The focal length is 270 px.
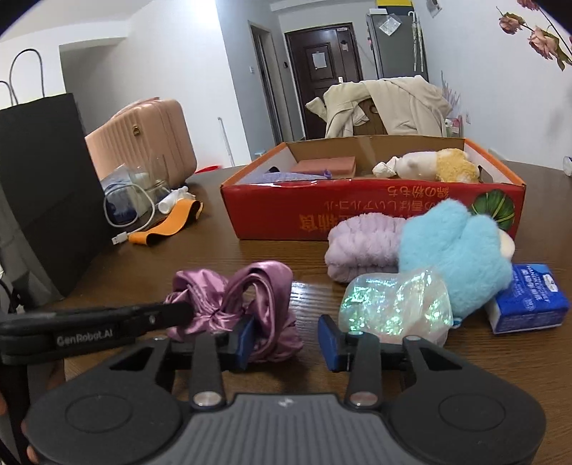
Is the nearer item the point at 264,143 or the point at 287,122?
the point at 264,143

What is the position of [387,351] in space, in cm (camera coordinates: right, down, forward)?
(3.6, 3.4, 8.8)

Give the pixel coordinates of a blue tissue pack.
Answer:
[529, 304]

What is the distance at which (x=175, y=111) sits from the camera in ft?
1.729

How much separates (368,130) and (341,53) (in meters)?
3.787

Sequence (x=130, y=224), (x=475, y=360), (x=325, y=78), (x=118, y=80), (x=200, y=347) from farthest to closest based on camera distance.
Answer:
(x=325, y=78)
(x=118, y=80)
(x=130, y=224)
(x=475, y=360)
(x=200, y=347)

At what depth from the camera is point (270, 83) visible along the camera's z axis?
322.1 cm

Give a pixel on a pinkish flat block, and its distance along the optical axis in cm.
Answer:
(325,166), 39.9 cm

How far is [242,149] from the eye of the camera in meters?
2.673

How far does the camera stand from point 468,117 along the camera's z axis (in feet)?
4.074

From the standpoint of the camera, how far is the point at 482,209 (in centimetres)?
19.7

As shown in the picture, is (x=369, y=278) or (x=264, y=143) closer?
(x=369, y=278)

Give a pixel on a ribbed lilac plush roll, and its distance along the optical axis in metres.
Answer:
(358, 247), 0.200 metres

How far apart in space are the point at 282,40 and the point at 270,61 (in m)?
0.779

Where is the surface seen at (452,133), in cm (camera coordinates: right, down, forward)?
(115.7, -87.5, 145.6)

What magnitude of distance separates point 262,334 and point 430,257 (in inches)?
4.65

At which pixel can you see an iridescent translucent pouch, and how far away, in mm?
(397, 304), 129 mm

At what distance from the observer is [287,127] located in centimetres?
379.6

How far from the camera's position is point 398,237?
7.82 inches

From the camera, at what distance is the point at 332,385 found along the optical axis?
14.8cm

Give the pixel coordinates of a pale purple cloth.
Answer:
(286, 177)

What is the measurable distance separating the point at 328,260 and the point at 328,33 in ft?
15.691
